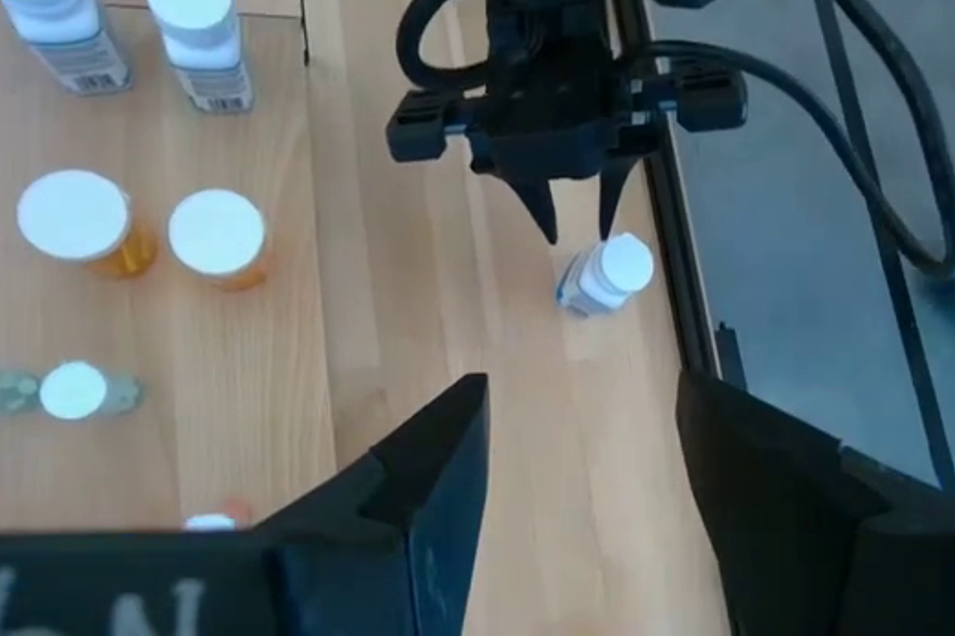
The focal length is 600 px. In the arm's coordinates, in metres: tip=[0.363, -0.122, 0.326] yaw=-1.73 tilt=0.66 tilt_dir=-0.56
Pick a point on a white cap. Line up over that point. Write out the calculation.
White cap: at (72, 208)
Where the gripper would land: (413, 436)
Gap right in the image ≈ -0.177 m
Gap up in the image ≈ 0.105 m
Image right, in the arm's axes = (cos(yaw), sin(yaw)) = (cos(-1.73), sin(-1.73)) = (-0.159, -0.987)
Image up, in the arm's axes = (-sin(yaw), cos(yaw)) = (0.987, -0.159)
Move = gap right × image right + gap up × image up = -0.177 × (-0.159, -0.987) + 0.105 × (0.987, -0.159) = (0.132, 0.158) m
Goal = tip + move = (0.363, -0.122) + (0.132, 0.158) = (0.495, 0.036) m
Length of the move = √(0.132² + 0.158²) = 0.206 m
Lined up to begin with (within 0.02 m)? 0.206 ≥ 0.02, so no
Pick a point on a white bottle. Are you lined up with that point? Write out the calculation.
White bottle: at (176, 10)
Where the gripper would land: (413, 436)
Gap right in the image ≈ -0.139 m
Gap up in the image ≈ 0.208 m
Image right, in the arm's axes = (cos(yaw), sin(yaw)) = (cos(-1.73), sin(-1.73)) = (-0.159, -0.987)
Image up, in the arm's axes = (-sin(yaw), cos(yaw)) = (0.987, -0.159)
Move = gap right × image right + gap up × image up = -0.139 × (-0.159, -0.987) + 0.208 × (0.987, -0.159) = (0.227, 0.104) m
Goal = tip + move = (0.363, -0.122) + (0.227, 0.104) = (0.590, -0.018) m
Length of the move = √(0.227² + 0.104²) = 0.250 m
Lined up (within 0.02 m)? 0.250 ≥ 0.02, so no
